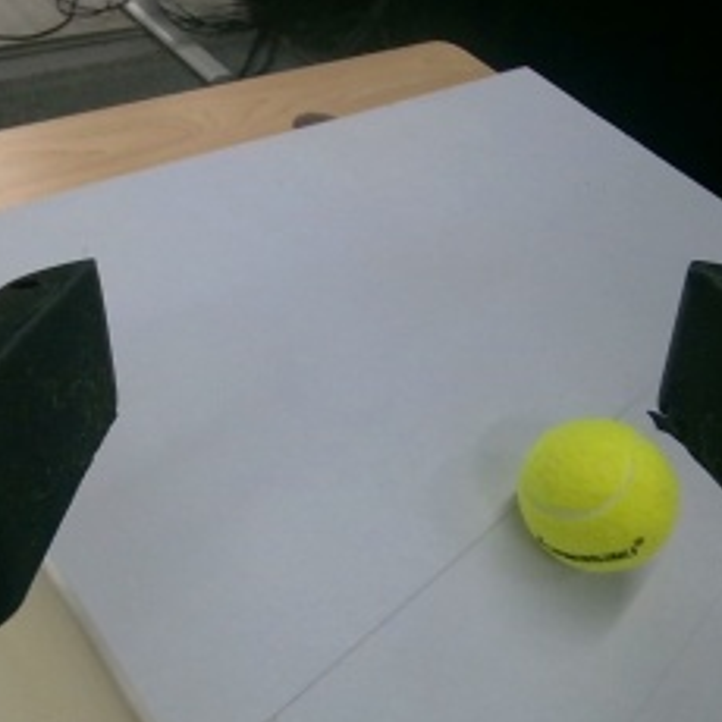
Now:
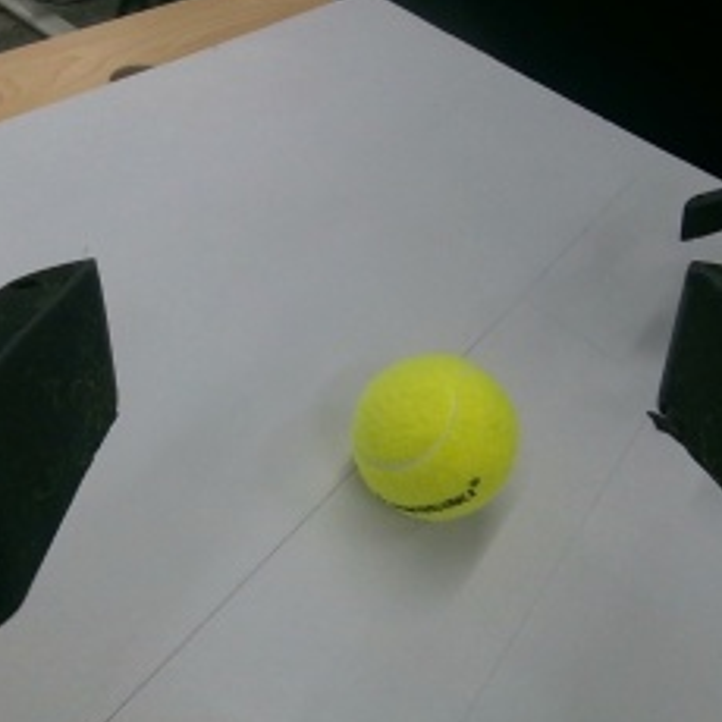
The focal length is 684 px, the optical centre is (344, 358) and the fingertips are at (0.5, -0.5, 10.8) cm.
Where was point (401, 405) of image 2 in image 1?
[579, 460]
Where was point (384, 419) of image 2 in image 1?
[561, 470]
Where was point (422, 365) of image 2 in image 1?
[599, 428]
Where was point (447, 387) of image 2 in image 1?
[624, 451]
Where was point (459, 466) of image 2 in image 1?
[629, 524]
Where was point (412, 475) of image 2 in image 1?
[583, 525]
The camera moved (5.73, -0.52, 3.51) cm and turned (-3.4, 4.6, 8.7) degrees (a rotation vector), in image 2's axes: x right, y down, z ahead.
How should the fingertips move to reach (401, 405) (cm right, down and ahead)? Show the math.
Same point in image 1: (579, 460)
Lens distortion: small
With the camera's turn undone = (579, 460) rotated by (3.4, -4.6, -8.7) degrees = (527, 386)
Shift in x = 527 − 401 = 126 px
Pixels from centre = 527 − 344 = 183 px
Depth = (focal length × move right − pixels from centre × move ahead) / shift = (684 × 5.73 − 183 × 3.51) / 126 = (3919.32 − 642.33) / 126 = 3276.99 / 126 = 26.0 cm
Right of the camera = (x − centre x) × depth / focal length = (401 − 344) × 26.0 / 684 = 2.2 cm
Down from the camera = (y − centre y) × depth / focal length = (405 − 358) × 26.0 / 684 = 1.8 cm
Offset = (right, down, depth) − fingertips = (2.2, 1.8, 26.0) − (0.5, -0.5, 10.8) = (1.7, 2.3, 15.2) cm
If I closed now, would that point be between the fingertips? no
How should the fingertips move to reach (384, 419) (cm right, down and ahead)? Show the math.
Same point in image 1: (561, 470)
Lens distortion: small
With the camera's turn undone = (561, 470) rotated by (3.4, -4.6, -8.7) degrees = (512, 398)
Shift in x = 512 − 384 = 128 px
Pixels from centre = 512 − 344 = 168 px
Depth = (focal length × move right − pixels from centre × move ahead) / shift = (684 × 5.73 − 168 × 3.51) / 128 = (3919.32 − 589.68) / 128 = 3329.64 / 128 = 26.0 cm
Right of the camera = (x − centre x) × depth / focal length = (384 − 344) × 26.0 / 684 = 1.5 cm
Down from the camera = (y − centre y) × depth / focal length = (419 − 358) × 26.0 / 684 = 2.3 cm
Offset = (right, down, depth) − fingertips = (1.5, 2.3, 26.0) − (0.5, -0.5, 10.8) = (1.0, 2.8, 15.2) cm
If I closed now, would that point be between the fingertips? no
